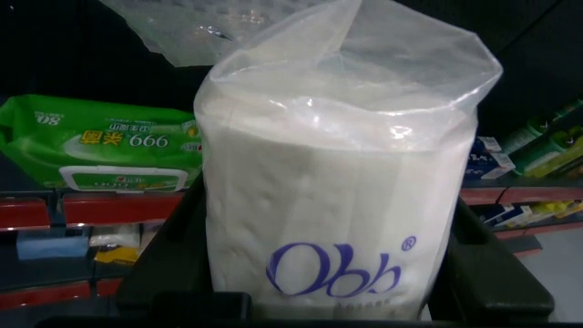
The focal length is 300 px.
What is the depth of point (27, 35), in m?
0.441
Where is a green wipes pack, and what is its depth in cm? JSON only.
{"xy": [92, 146], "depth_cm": 27.9}
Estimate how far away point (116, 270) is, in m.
0.687
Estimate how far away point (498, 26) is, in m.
0.673
